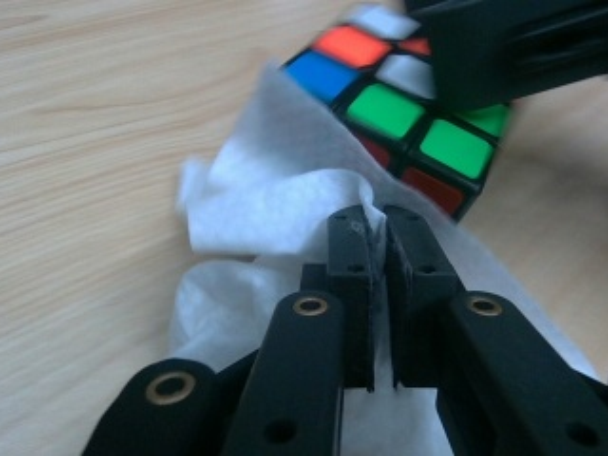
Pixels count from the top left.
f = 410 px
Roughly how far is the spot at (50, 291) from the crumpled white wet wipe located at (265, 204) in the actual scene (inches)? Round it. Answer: About 3 inches
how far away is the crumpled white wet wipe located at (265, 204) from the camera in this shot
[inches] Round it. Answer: About 4 inches
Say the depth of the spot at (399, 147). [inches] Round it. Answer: About 4 inches
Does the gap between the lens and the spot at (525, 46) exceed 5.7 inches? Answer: No
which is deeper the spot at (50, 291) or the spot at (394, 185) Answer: The spot at (50, 291)
